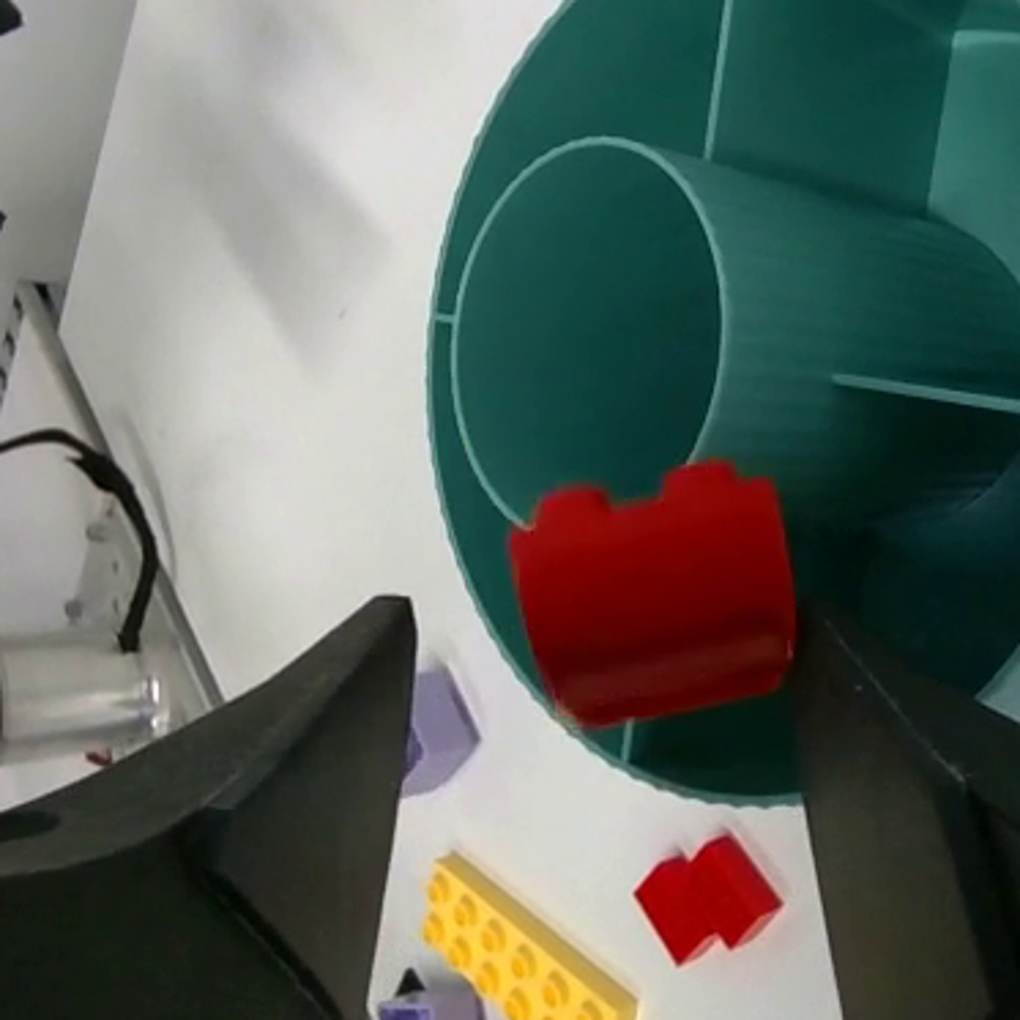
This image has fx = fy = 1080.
Which would a lidar pulse from the camera bounce back from later: the red lego at (x=657, y=602) or the central cup?
1) the central cup 2) the red lego
=> 1)
Picture a shutter sliding up over the image from the bottom. Which gets covered first: the red lego at (x=657, y=602) or the central cup?
1) the central cup 2) the red lego
=> 2)
Reading the picture downward from its upper edge, which comes last, the central cup or the red lego at (x=657, y=602)?
1) the red lego 2) the central cup
=> 1)
